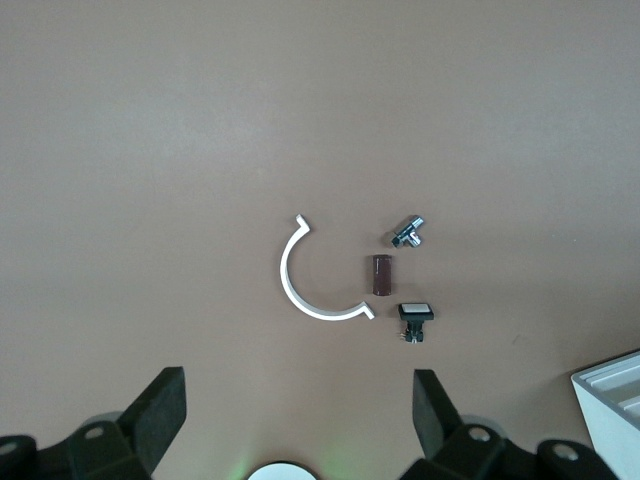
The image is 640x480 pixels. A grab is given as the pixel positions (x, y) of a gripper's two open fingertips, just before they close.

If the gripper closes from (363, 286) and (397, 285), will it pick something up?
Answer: Yes

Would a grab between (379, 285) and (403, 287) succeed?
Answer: No

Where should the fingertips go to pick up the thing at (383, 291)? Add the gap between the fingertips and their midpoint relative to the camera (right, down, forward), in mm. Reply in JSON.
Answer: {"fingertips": [[366, 273], [395, 273]], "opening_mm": 45, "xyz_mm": [92, 47, 618]}

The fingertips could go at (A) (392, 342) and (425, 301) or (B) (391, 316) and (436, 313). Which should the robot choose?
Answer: B

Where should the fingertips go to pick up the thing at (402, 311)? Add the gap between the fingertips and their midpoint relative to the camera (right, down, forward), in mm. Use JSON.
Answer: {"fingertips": [[388, 317], [438, 319]], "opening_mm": 83, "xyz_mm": [146, 120, 628]}

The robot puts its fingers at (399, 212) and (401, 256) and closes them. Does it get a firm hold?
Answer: Yes

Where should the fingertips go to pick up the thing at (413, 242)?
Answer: [[398, 221], [421, 250]]

